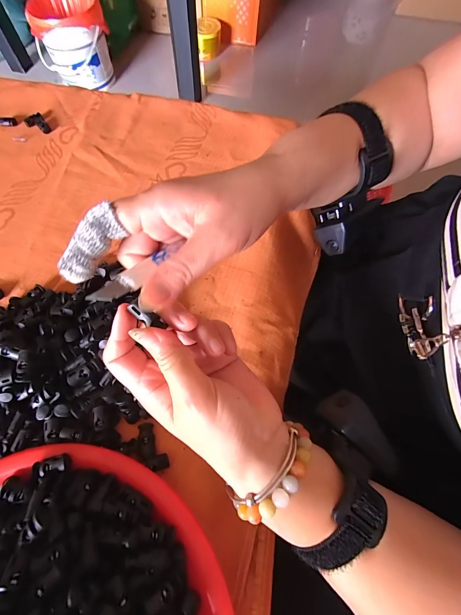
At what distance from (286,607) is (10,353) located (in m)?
0.29

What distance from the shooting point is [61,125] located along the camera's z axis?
405mm

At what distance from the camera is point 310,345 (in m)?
0.39

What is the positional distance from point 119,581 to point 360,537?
150 millimetres

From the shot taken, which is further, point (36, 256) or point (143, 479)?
point (36, 256)

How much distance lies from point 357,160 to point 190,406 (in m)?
0.21

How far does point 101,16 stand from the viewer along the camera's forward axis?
1.03 metres

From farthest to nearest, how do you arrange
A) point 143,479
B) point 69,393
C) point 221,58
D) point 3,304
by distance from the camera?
point 221,58 > point 3,304 > point 69,393 > point 143,479

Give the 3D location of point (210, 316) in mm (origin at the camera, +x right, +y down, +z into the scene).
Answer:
(-21, 9, 287)

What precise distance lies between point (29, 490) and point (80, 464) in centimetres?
3.8

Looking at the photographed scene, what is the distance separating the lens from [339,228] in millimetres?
258

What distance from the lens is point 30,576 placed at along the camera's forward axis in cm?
16.3

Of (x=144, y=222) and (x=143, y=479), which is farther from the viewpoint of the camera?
(x=143, y=479)

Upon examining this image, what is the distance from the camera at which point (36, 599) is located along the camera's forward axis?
156 mm

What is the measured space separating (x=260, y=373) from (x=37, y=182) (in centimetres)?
38.0

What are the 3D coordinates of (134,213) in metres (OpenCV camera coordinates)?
(-0.057, -0.055, 0.162)

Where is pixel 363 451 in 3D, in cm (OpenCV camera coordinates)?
(9.5, 10.4, 21.5)

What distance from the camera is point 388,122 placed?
226 millimetres

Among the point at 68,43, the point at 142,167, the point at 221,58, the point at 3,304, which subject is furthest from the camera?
the point at 221,58

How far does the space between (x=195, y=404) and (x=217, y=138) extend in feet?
1.24

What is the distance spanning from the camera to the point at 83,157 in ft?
1.24

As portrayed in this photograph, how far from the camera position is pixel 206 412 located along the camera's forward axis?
0.16 meters

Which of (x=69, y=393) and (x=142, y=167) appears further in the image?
(x=142, y=167)
